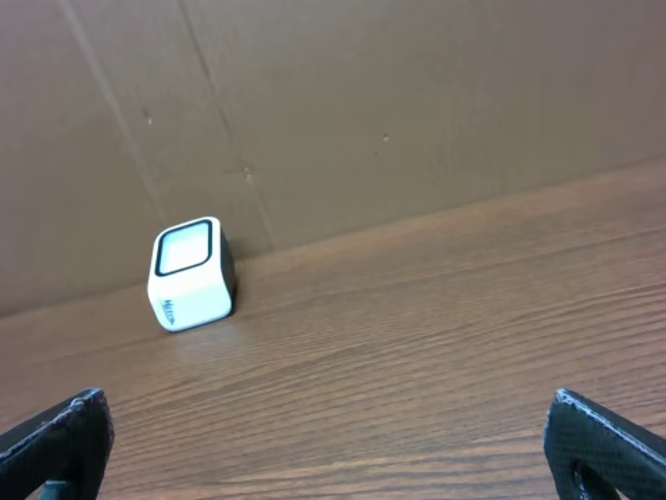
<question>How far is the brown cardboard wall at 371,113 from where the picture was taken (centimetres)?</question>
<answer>About 57.5 centimetres.</answer>
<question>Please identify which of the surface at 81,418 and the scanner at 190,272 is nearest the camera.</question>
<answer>The surface at 81,418.</answer>
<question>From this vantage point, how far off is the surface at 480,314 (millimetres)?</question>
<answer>About 399 millimetres.</answer>
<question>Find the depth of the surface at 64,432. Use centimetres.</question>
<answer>About 7.8 centimetres.</answer>
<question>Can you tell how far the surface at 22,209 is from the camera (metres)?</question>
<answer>About 0.670 metres.</answer>
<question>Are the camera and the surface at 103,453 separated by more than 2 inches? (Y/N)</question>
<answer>Y.</answer>
